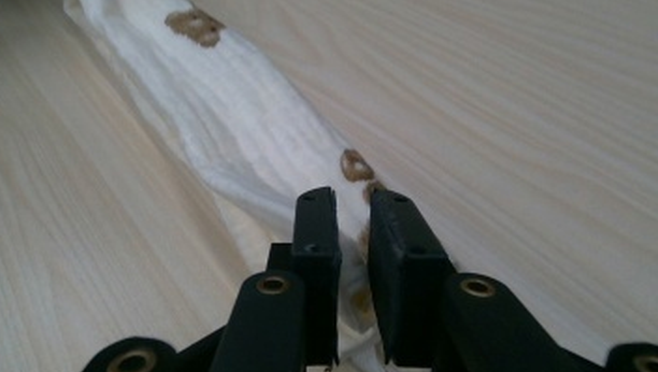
**Question:** The spot at pixel 296,191 and the spot at pixel 595,15: how much farther off is the second one? [inches]
**Answer:** approx. 3.3 inches

**Question:** how far between the spot at pixel 595,15 and the spot at pixel 554,236
[inches]
**Answer:** approx. 6.1 inches

**Question:** Which sits in front relative to the camera, the spot at pixel 597,322 or the spot at pixel 193,114?
**Answer:** the spot at pixel 597,322

**Question:** dist the spot at pixel 193,114 to the spot at pixel 597,322? [inches]
**Answer:** approx. 7.3 inches

**Question:** camera to the spot at pixel 38,369 distance pls
[inches]
**Answer:** approx. 5.9 inches

**Question:** Depth estimate for the spot at pixel 90,286, please. [inches]
**Answer:** approx. 6.6 inches

**Question:** How far is the spot at pixel 296,191 from the spot at pixel 90,286? [inches]
**Answer:** approx. 3.8 inches

**Question:** please estimate depth for the spot at pixel 554,236
[inches]
**Answer:** approx. 6.7 inches

